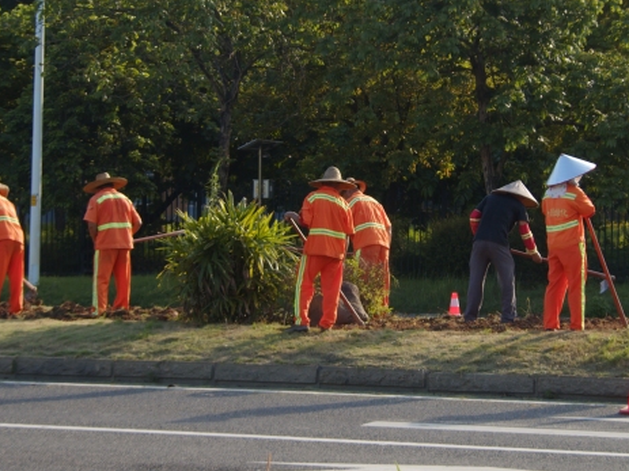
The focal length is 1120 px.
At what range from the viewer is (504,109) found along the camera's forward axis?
61.9 ft

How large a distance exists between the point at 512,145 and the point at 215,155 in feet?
27.2

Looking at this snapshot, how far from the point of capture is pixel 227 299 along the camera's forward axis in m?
12.9

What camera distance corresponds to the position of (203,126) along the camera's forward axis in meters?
27.2

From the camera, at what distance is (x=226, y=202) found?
13.7 m

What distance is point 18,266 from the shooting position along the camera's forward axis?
597 inches

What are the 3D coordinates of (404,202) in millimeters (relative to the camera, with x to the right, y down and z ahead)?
(1950, -709, 24394)

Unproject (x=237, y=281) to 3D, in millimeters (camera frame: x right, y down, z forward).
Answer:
(-896, 535, 13044)

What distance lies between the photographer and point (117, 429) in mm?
8546

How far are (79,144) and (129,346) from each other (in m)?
14.0

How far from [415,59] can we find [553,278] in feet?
25.4

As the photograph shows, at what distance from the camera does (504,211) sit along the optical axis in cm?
1342

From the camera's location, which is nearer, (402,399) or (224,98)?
(402,399)

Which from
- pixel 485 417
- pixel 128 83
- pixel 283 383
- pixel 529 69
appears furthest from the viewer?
pixel 128 83

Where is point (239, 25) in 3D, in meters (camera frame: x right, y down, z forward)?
(-1.31, -3.69, 19.71)

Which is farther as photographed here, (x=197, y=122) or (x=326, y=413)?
(x=197, y=122)

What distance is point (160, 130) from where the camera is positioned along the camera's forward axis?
26431 mm

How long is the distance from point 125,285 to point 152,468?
27.5ft

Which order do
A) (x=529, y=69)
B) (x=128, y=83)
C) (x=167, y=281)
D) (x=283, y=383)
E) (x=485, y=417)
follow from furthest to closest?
(x=128, y=83) > (x=529, y=69) > (x=167, y=281) > (x=283, y=383) > (x=485, y=417)

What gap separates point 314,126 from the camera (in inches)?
1018

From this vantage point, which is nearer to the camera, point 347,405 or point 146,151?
point 347,405

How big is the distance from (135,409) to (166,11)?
11.5 m

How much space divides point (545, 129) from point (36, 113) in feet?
31.6
